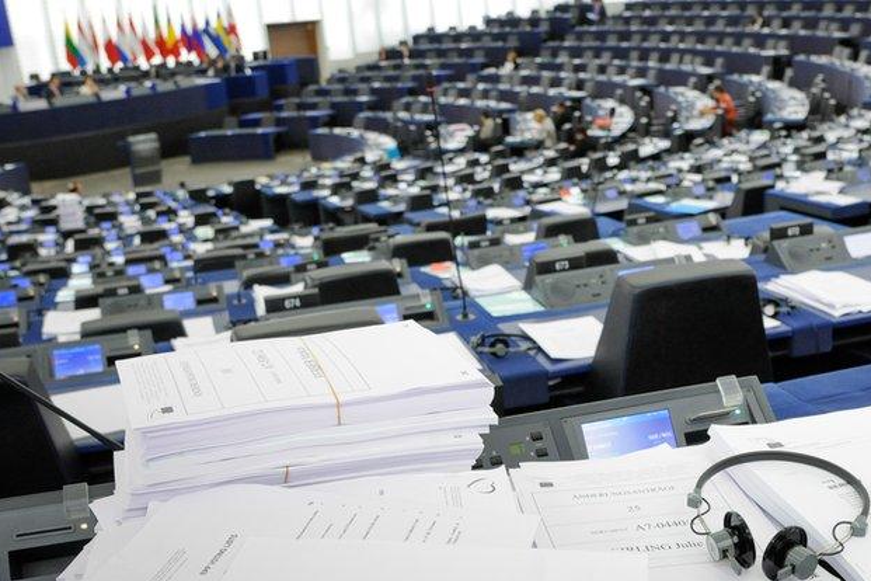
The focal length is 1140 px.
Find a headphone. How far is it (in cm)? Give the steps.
Position in the image: (784, 539)
Edges: (689, 524), (868, 521)
Size in pixels = sqrt((868 - 689)^2 + (524 - 521)^2) = 179 px
Actual size ≈ 13.3 cm
Depth = focal length * actual size / size in pixels = 1140 * 13.3 / 179 = 84.7 cm
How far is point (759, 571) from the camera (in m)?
0.853
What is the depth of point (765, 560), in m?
0.835
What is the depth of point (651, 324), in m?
1.761
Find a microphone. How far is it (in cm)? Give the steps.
Position in the image: (446, 188)
Edges: (429, 68), (466, 320)
Size in pixels = sqrt((466 - 429)^2 + (320 - 68)^2) = 255 px
Actual size ≈ 49.0 cm
Depth = focal length * actual size / size in pixels = 1140 * 49.0 / 255 = 219.1 cm
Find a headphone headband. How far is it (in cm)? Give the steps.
Position in the image: (787, 458)
Edges: (709, 466), (868, 491)
Size in pixels = sqrt((868 - 709)^2 + (491 - 466)^2) = 161 px
Actual size ≈ 13.1 cm
Depth = focal length * actual size / size in pixels = 1140 * 13.1 / 161 = 92.8 cm
